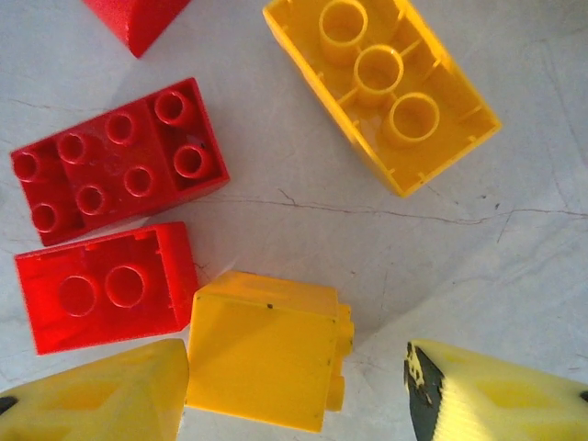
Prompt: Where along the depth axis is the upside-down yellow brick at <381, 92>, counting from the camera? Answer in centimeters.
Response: 9.6

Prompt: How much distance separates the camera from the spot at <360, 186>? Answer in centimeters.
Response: 11.9

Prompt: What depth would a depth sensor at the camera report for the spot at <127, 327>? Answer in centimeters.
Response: 10.8

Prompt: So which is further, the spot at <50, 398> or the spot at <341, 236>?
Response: spot at <341, 236>

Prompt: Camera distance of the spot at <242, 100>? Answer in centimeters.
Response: 12.1

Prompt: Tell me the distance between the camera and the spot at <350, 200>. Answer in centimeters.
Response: 12.0

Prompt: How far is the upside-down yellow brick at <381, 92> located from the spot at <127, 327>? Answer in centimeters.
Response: 9.9

